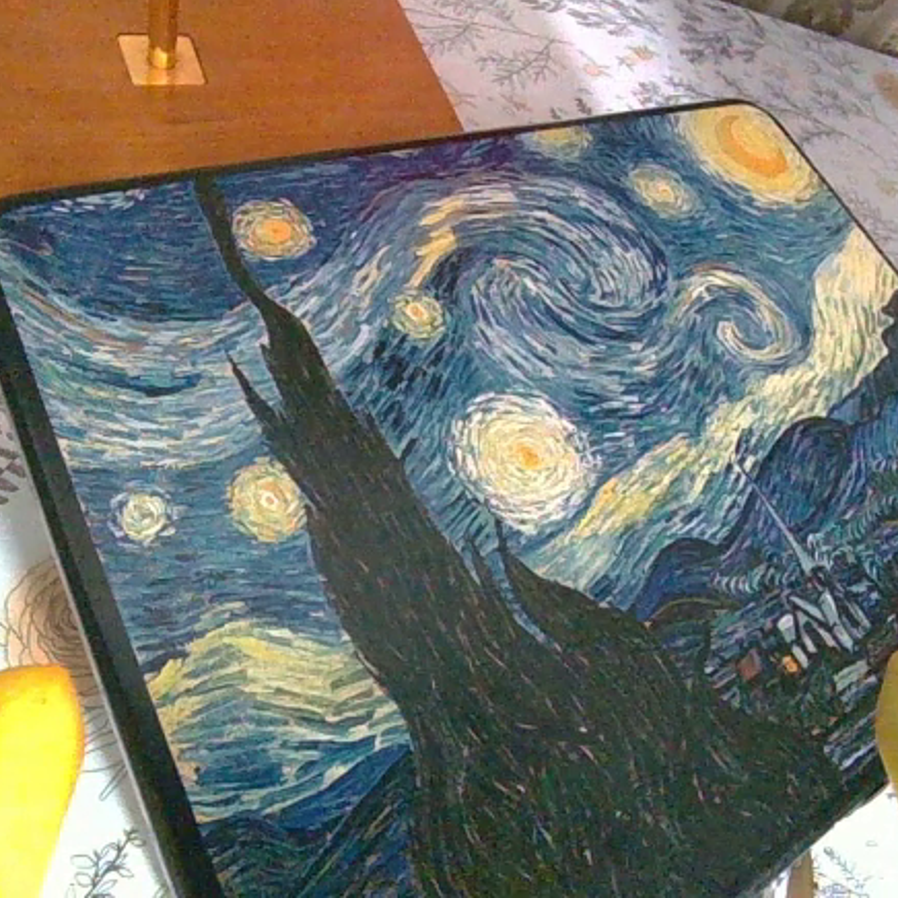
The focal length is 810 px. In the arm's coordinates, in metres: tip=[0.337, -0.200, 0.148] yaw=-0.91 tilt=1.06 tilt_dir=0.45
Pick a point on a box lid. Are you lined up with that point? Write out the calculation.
Box lid: pixel (495, 443)
Spot straight below the gripper: (376, 761)
Offset right in the picture ≈ 0.021 m
Offset up in the picture ≈ 0.062 m
Picture right, in the arm's axes = (cos(yaw), sin(yaw)) = (cos(-0.91), sin(-0.91)) = (0.614, -0.790)
Picture up, in the arm's axes = (-sin(yaw), cos(yaw)) = (0.790, 0.614)
Move = offset right × picture right + offset up × picture up = 0.021 × (0.614, -0.790) + 0.062 × (0.790, 0.614) = (0.062, 0.021) m
Goal = tip + move = (0.337, -0.200) + (0.062, 0.021) = (0.399, -0.179) m
Length of the move = √(0.062² + 0.021²) = 0.065 m
Lined up (within 0.02 m)? 0.065 ≥ 0.02, so no
